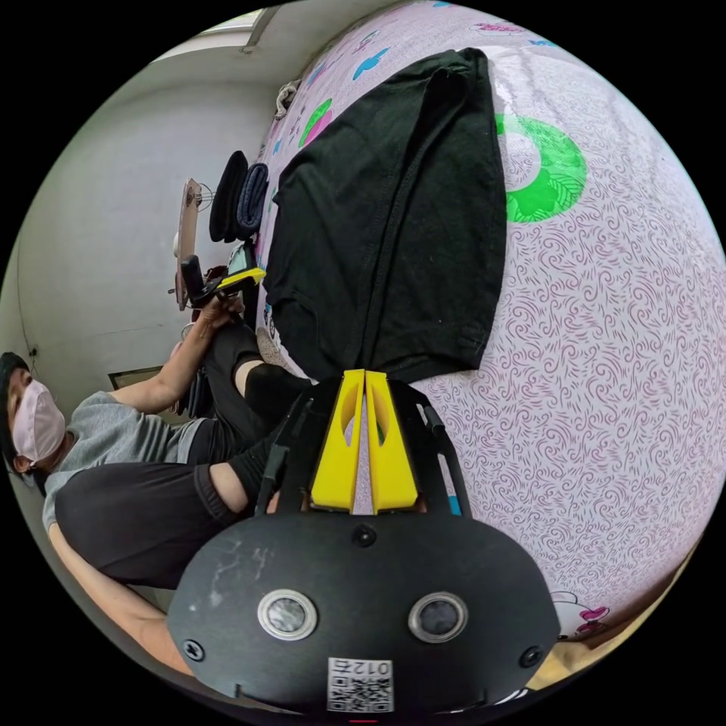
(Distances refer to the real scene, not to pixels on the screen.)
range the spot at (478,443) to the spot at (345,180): 46.4 centimetres
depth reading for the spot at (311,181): 41.0 centimetres
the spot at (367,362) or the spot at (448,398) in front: The spot at (448,398)
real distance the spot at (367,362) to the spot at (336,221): 26.9 centimetres
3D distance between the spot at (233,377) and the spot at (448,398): 80.7 centimetres
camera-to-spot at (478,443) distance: 19.3 centimetres
